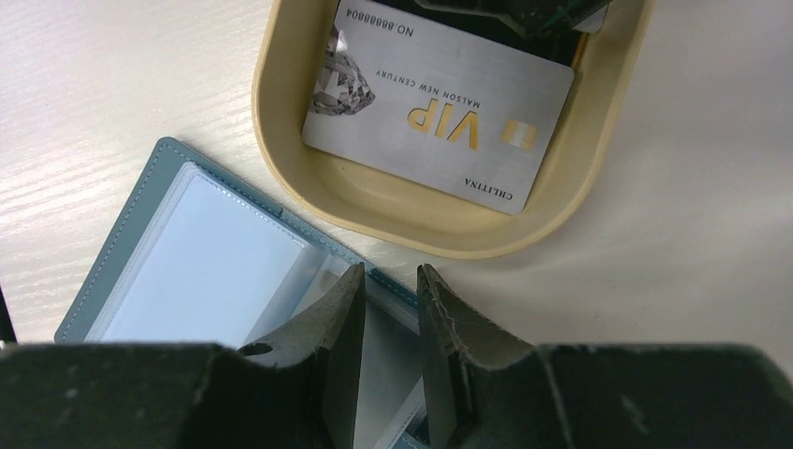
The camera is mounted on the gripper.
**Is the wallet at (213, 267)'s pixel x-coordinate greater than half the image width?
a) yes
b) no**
b)

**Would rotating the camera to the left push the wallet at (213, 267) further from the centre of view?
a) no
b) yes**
a)

